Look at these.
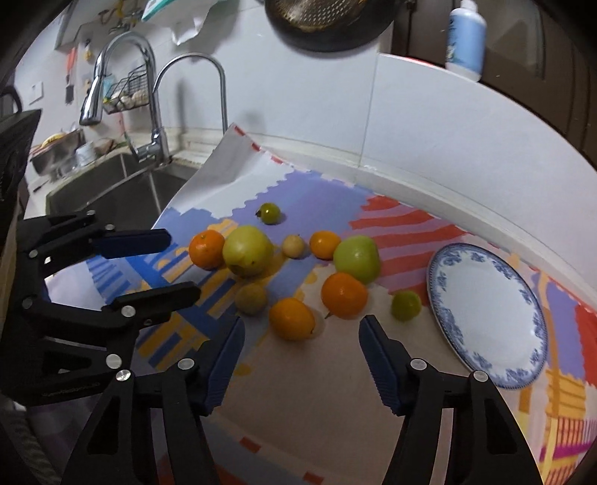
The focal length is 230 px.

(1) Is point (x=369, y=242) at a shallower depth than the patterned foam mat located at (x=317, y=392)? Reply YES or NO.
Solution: NO.
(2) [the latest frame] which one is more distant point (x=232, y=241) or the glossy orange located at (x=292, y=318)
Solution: Point (x=232, y=241), it's more distant.
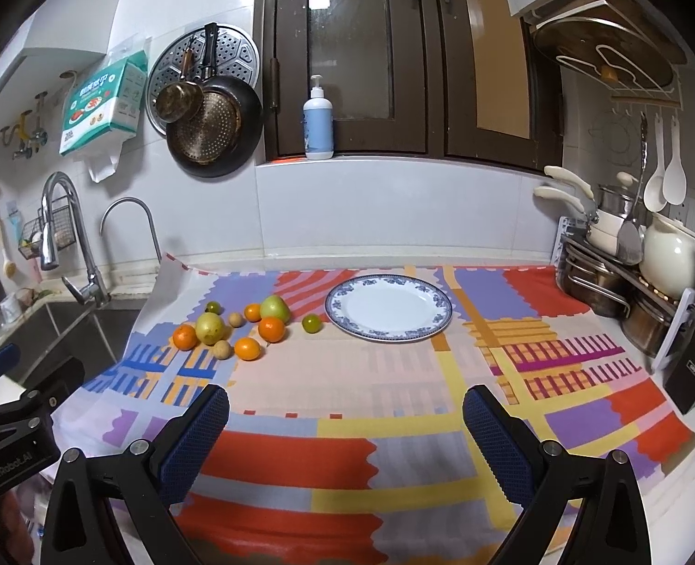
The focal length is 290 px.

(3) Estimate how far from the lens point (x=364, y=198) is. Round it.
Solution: Approximately 57cm.
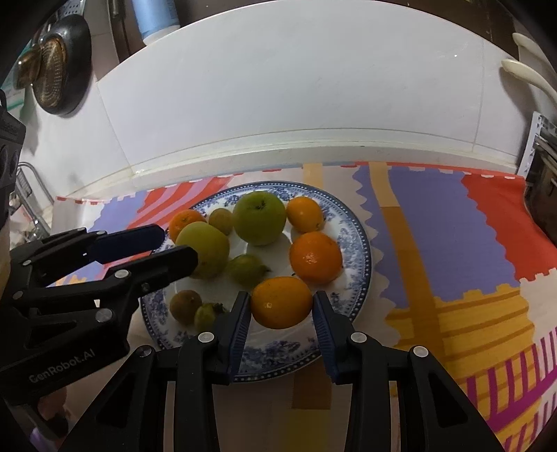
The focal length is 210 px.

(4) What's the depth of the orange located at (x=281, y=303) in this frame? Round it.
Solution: Depth: 11cm.
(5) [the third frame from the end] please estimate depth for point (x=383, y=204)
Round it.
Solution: It's 35cm away.
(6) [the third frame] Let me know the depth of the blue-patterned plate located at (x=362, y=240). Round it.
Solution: 18cm.
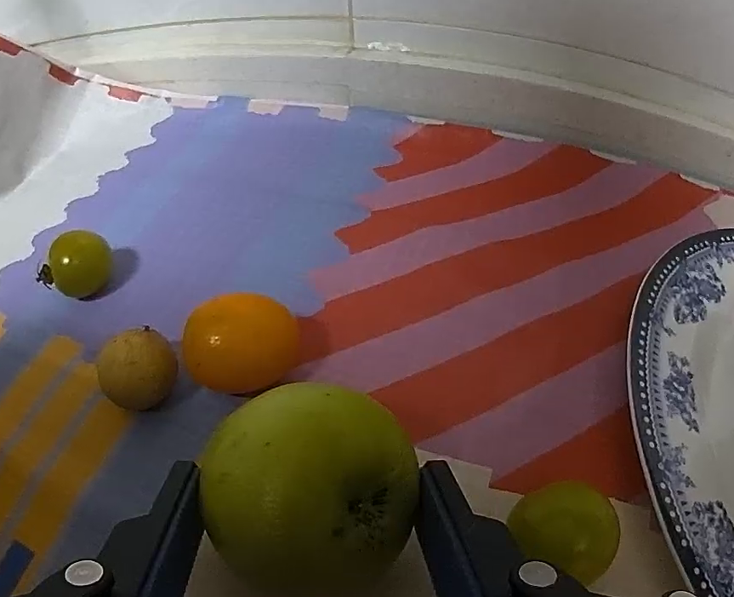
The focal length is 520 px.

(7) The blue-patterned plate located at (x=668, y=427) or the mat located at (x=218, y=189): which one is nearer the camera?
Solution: The blue-patterned plate, I think.
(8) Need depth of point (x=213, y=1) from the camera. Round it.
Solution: 28cm or so.
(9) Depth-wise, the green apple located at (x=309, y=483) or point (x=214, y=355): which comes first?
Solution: The green apple located at (x=309, y=483).
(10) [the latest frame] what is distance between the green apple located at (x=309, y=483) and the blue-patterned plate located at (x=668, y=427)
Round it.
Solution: I'd say 11cm.
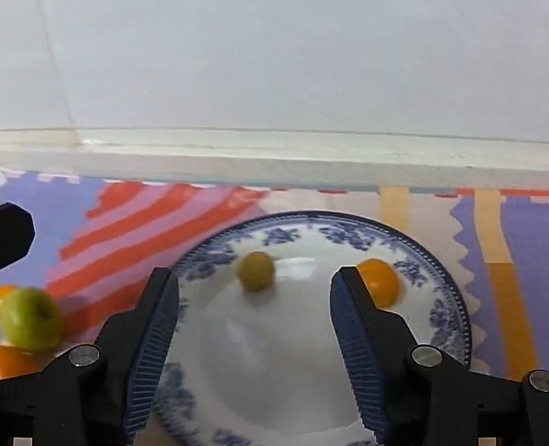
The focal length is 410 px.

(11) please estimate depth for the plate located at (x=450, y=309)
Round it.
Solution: About 26cm from the camera.
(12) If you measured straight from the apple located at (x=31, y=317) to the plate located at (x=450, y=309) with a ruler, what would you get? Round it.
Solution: Approximately 28cm.
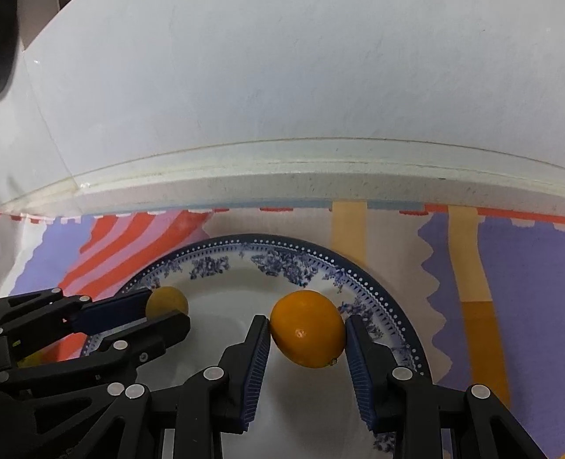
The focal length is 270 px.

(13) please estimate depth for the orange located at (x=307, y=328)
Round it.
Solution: Around 10cm.
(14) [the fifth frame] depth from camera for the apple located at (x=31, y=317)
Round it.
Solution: 24cm or so.
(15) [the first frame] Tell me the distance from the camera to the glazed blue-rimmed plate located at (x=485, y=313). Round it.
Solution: I'd say 20cm.
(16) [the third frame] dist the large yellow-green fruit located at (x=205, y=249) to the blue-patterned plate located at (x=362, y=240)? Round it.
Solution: I get 13cm.
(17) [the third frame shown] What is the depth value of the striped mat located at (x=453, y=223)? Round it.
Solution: I'd estimate 19cm.
